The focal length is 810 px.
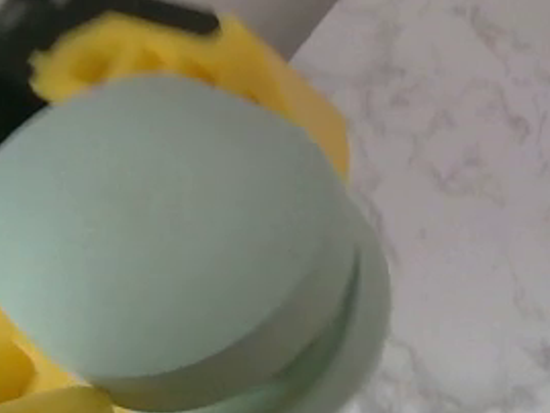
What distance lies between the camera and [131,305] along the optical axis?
0.087 metres

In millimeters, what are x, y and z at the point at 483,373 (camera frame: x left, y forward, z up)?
(-126, 488, -100)

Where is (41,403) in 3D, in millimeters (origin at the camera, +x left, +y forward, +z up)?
(24, 90, -20)

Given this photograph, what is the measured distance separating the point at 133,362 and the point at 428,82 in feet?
1.860

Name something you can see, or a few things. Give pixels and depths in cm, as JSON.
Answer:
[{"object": "case", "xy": [162, 254], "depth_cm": 8.9}]

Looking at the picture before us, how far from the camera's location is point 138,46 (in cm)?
16.2

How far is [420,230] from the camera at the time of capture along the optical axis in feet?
1.869

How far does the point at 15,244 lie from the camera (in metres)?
0.094

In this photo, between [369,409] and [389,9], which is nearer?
[369,409]

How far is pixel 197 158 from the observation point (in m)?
0.094

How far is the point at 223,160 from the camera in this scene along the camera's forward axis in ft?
0.307

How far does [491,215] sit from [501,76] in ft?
0.367

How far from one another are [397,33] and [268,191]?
0.612 m

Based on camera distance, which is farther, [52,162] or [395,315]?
[395,315]

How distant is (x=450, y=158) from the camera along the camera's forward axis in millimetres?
577

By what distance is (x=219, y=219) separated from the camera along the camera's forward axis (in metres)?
0.090
